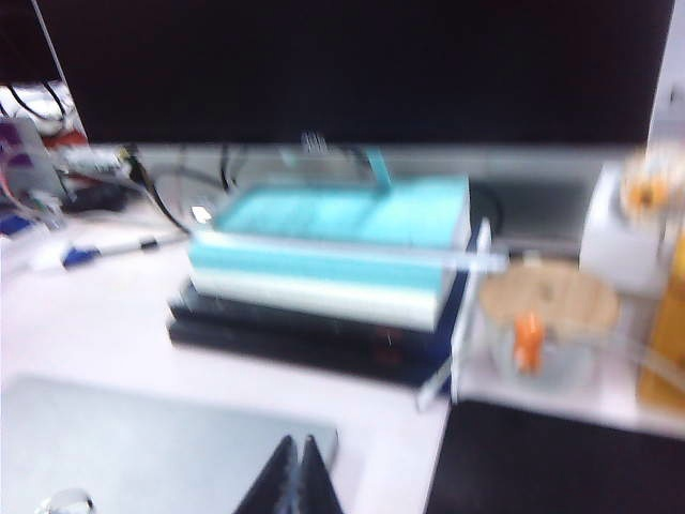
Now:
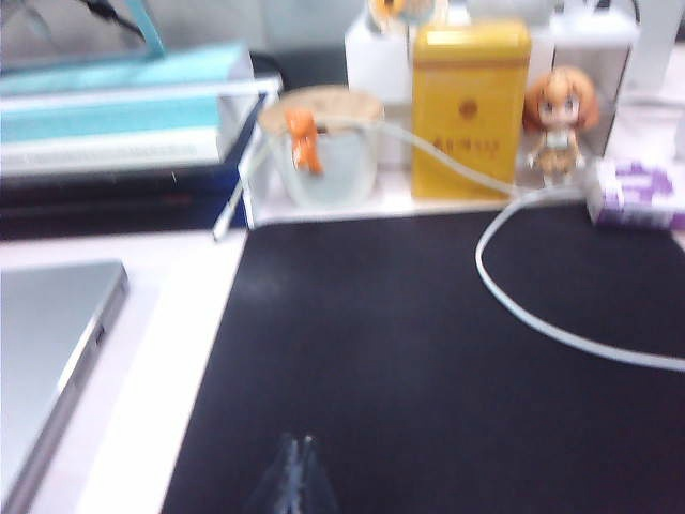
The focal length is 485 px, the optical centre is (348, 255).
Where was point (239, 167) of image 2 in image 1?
[451, 341]
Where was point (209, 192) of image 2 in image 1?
[418, 358]
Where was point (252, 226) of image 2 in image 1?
[455, 400]
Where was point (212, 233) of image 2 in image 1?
[415, 399]
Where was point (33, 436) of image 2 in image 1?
out of view
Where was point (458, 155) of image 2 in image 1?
out of view
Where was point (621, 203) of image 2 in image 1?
out of view
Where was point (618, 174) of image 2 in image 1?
out of view
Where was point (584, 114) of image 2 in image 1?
out of view
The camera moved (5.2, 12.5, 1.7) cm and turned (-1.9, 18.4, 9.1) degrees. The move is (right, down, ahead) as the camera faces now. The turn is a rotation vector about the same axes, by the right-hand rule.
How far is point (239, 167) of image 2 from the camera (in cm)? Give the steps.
In image 1: (451, 341)
Lens distortion: small
Corrected for the turn = (451, 341) rotated by (1.9, -18.4, -9.1) degrees = (305, 318)
Parallax in y = 318 − 167 = 151 px
Pixels from centre = 318 − 255 = 63 px
Depth = (focal length × move down − pixels from centre × move ahead) ÷ parallax = (485 × 12.5 − 63 × 1.7) ÷ 151 = (6062.5 − 107.1) ÷ 151 = 5955.4 ÷ 151 = 39.4 cm
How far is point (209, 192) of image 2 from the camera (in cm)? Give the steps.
In image 1: (418, 358)
Lens distortion: small
Corrected for the turn = (418, 358) rotated by (1.9, -18.4, -9.1) degrees = (276, 341)
Parallax in y = 341 − 192 = 149 px
Pixels from centre = 341 − 255 = 86 px
Depth = (focal length × move down − pixels from centre × move ahead) ÷ parallax = (485 × 12.5 − 86 × 1.7) ÷ 149 = (6062.5 − 146.2) ÷ 149 = 5916.3 ÷ 149 = 39.7 cm
